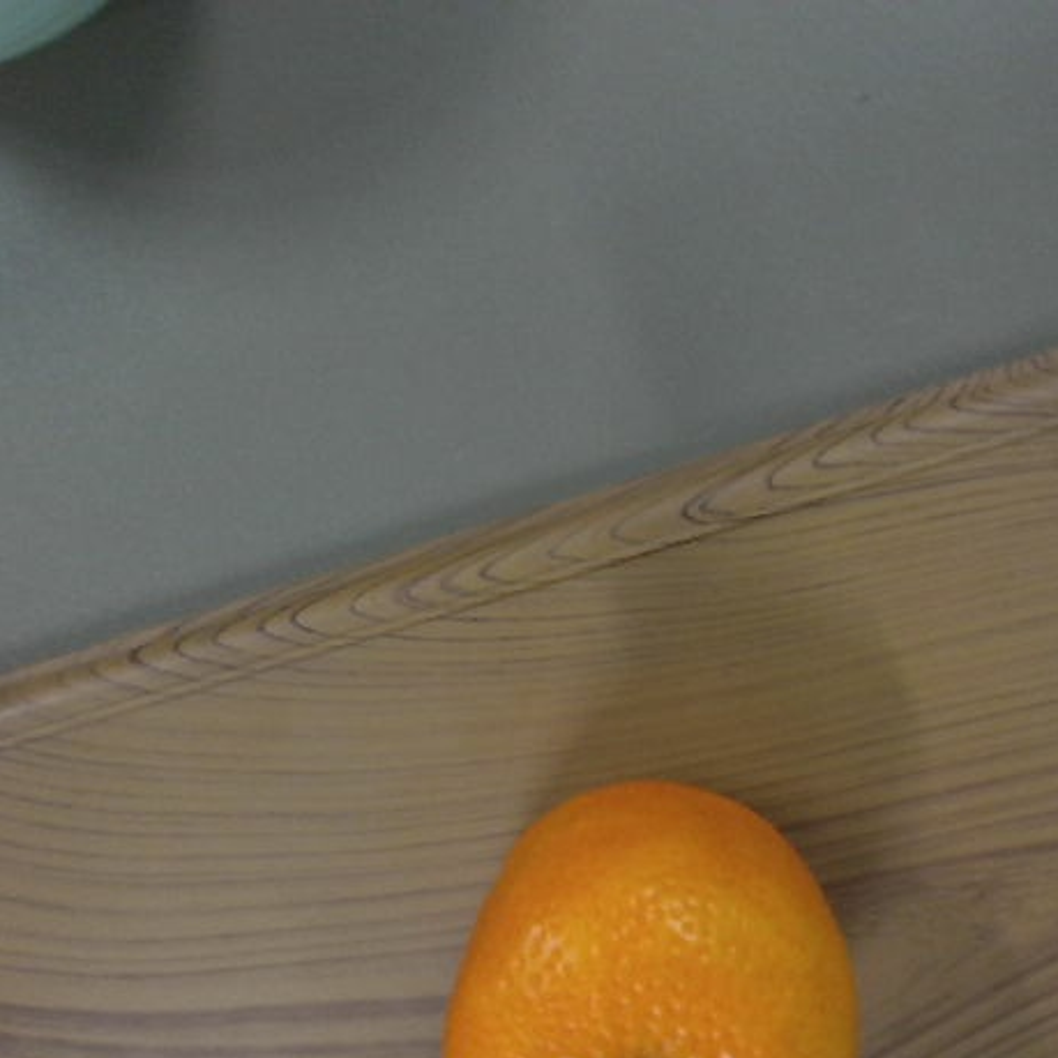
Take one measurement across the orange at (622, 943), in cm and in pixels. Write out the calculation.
True span: about 6.2 cm
Endpoints: (471, 943), (844, 943)
Span in the image = 844 - 471 = 373 px
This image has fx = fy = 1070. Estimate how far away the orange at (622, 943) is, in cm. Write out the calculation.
Distance from the camera = focal length * true span / span in the image = 1070 * 6.2 / 373 = 17.8 cm
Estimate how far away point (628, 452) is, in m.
0.223
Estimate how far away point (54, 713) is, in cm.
21.9
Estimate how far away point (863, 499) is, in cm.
21.2
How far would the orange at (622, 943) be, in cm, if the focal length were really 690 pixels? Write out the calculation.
Distance from the camera = focal length * true span / span in the image = 690 * 6.2 / 373 = 11.5 cm
